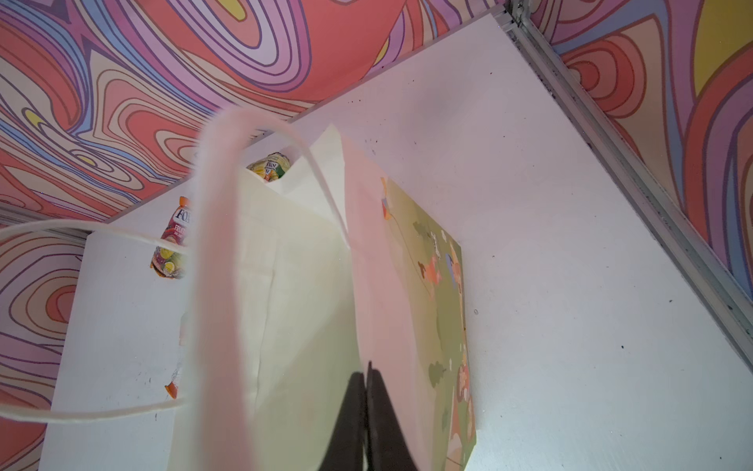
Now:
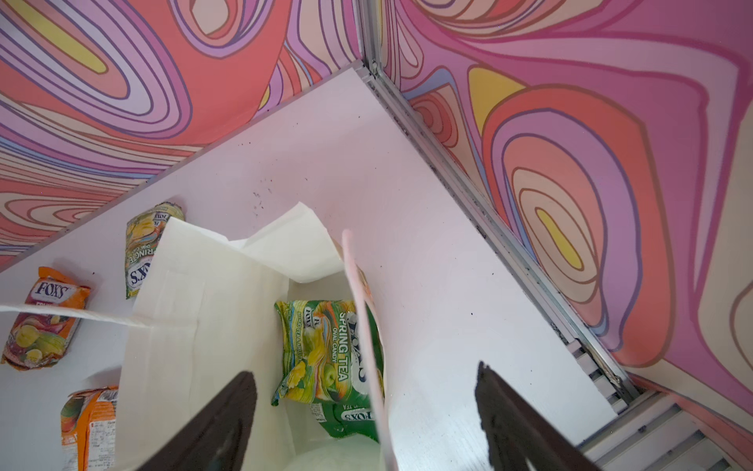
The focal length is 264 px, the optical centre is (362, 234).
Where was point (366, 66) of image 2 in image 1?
[508, 12]
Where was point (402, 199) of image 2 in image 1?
[536, 178]
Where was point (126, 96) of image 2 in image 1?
[257, 46]
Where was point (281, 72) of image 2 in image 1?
[405, 20]
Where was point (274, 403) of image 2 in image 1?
hidden
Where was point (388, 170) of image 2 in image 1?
[521, 141]
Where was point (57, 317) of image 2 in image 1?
[186, 239]
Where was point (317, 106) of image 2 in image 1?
[439, 61]
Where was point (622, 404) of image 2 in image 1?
out of view
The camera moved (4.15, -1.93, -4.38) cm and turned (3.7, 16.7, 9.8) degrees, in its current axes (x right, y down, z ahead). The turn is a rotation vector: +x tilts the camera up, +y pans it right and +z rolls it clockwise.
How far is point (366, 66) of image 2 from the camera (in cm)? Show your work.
Match in image 1: (508, 12)
Lens distortion: small, but non-square pixels can throw off triangulation
Depth ≈ 61.5 cm
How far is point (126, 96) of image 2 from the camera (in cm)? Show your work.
Match in image 1: (257, 46)
Lens distortion: small, but non-square pixels can throw off triangulation
Depth ≈ 45.9 cm
